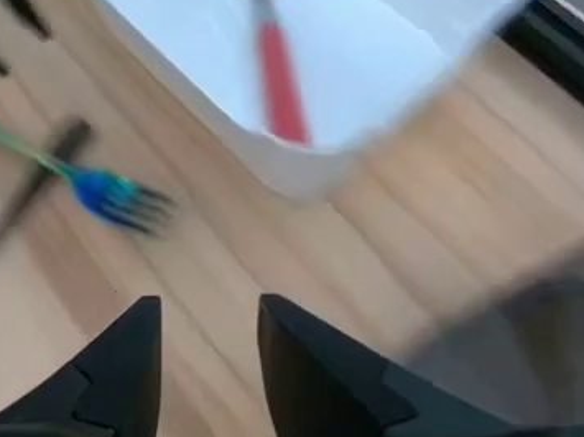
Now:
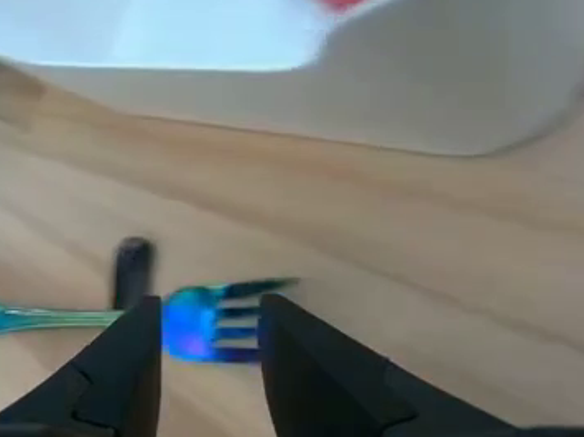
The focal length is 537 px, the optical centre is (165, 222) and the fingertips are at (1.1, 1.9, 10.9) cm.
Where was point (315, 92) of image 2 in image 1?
[239, 136]
